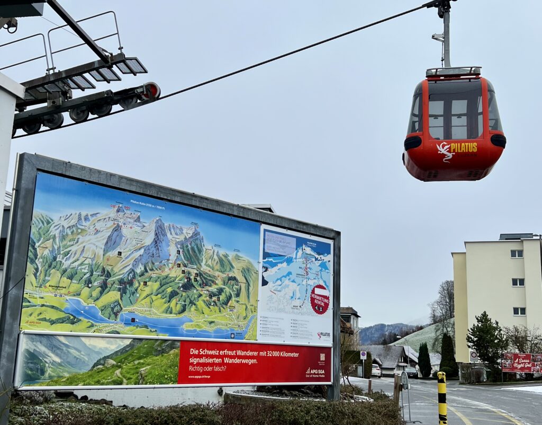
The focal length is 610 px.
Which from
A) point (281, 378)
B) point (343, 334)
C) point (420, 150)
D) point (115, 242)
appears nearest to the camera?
point (115, 242)

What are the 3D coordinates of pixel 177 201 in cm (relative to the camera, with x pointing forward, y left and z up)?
(937, 143, 17)

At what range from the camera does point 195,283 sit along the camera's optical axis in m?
9.48

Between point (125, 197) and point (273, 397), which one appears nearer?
point (125, 197)

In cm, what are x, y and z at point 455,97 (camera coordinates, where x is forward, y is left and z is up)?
(1318, -398, 248)

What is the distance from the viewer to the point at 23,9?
168 inches

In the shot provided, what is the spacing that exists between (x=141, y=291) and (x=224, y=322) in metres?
1.64

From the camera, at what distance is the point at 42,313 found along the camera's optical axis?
24.7 feet

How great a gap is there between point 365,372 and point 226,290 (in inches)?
1995

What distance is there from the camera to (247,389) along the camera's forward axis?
42.5ft

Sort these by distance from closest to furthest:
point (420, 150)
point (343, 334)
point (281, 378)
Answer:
1. point (281, 378)
2. point (420, 150)
3. point (343, 334)

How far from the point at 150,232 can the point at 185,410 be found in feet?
8.41

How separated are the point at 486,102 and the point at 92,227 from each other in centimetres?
884

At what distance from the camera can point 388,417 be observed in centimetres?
1123

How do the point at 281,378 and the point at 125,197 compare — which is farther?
the point at 281,378

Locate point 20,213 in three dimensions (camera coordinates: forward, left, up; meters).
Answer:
(7.40, 3.03, -0.01)

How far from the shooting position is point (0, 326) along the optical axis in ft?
23.3

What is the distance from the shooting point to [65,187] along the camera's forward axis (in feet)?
26.1

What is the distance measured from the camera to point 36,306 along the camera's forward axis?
7469mm

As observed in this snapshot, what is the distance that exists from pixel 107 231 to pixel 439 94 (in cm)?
811

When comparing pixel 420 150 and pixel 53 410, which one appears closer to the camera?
pixel 53 410

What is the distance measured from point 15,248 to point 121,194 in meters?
1.76

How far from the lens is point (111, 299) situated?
27.3 feet
